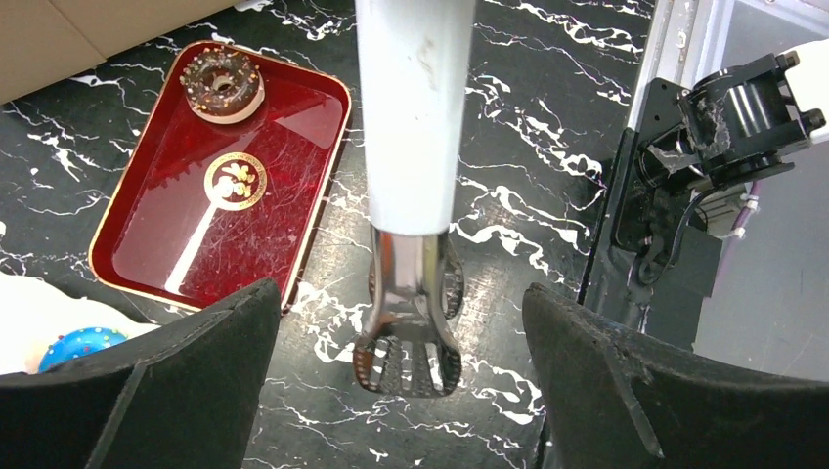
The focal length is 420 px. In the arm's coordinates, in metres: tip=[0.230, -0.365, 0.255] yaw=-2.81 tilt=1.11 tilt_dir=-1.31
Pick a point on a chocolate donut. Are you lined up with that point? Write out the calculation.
Chocolate donut: pixel (220, 78)
Spot straight below the gripper: (368, 318)
Offset right in the picture ~ -0.142 m
Offset up in the picture ~ 0.215 m
Picture right, in the arm's axes = (cos(yaw), sin(yaw)) = (cos(-2.81), sin(-2.81)) = (-0.946, -0.326)
Picture up, in the arm's axes = (-sin(yaw), cos(yaw)) = (0.326, -0.946)
Move = offset right * picture right + offset up * picture up = -0.142 * (-0.946, -0.326) + 0.215 * (0.326, -0.946) = (0.204, -0.157) m
New position = tip + move = (0.230, -0.365) + (0.204, -0.157) = (0.434, -0.522) m
Length of the move = sqrt(0.204**2 + (-0.157)**2) = 0.257 m
Lined up (within 0.02 m)? 0.257 >= 0.02, so no
